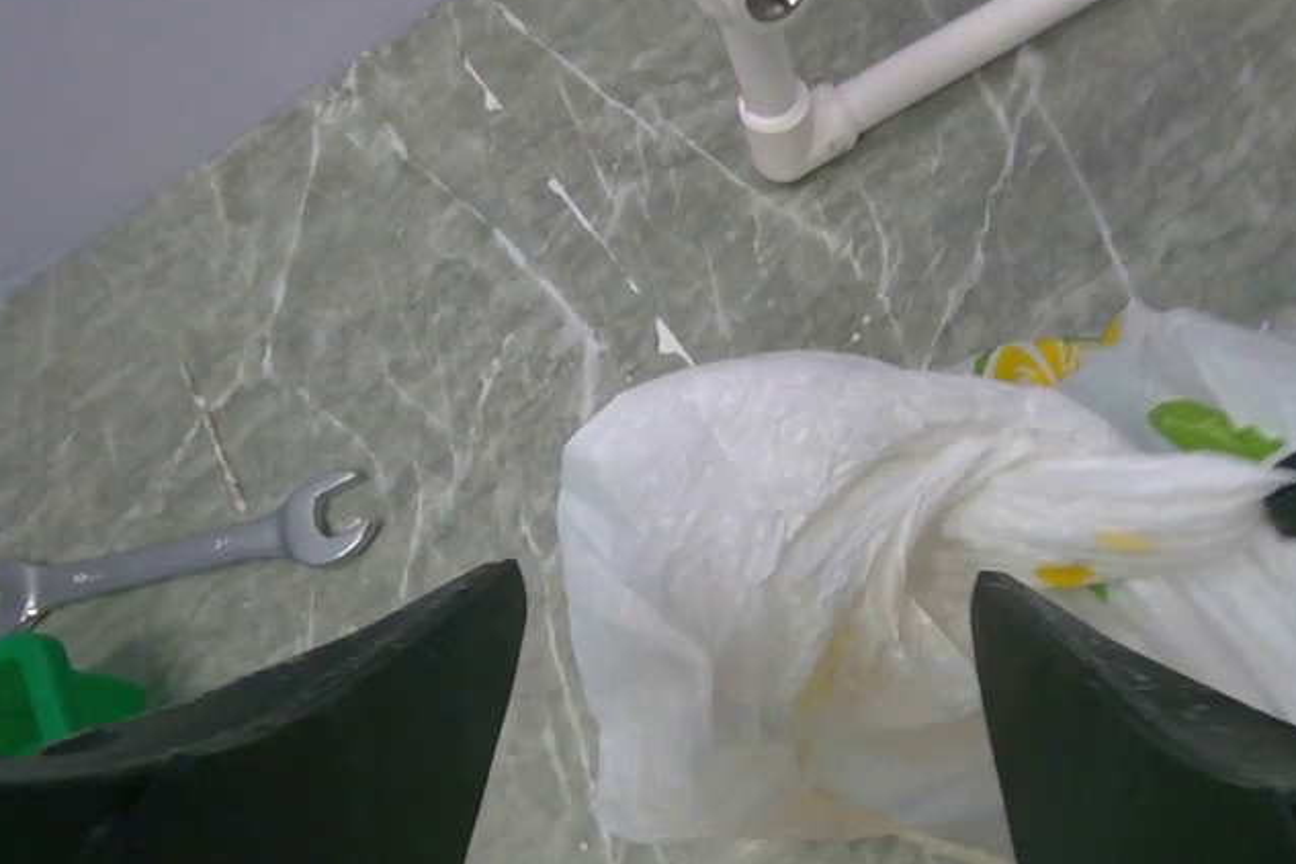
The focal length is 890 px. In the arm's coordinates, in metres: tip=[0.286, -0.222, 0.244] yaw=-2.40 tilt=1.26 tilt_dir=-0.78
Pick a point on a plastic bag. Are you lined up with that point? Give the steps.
Plastic bag: pixel (799, 488)
Going straight down, the gripper lands at: (768, 616)
Offset right in the image ~ 0.007 m
Offset up in the image ~ 0.024 m
Image right, in the arm's axes = (cos(yaw), sin(yaw)) = (cos(-2.40), sin(-2.40)) = (-0.737, -0.675)
Image up, in the arm's axes = (-sin(yaw), cos(yaw)) = (0.675, -0.737)
Move = offset right * image right + offset up * image up = 0.007 * (-0.737, -0.675) + 0.024 * (0.675, -0.737) = (0.011, -0.022) m
New position = tip + move = (0.286, -0.222) + (0.011, -0.022) = (0.297, -0.244) m
Distance to move = sqrt(0.011**2 + (-0.022)**2) = 0.025 m
Lined up (within 0.02 m)? 0.025 >= 0.02, so no
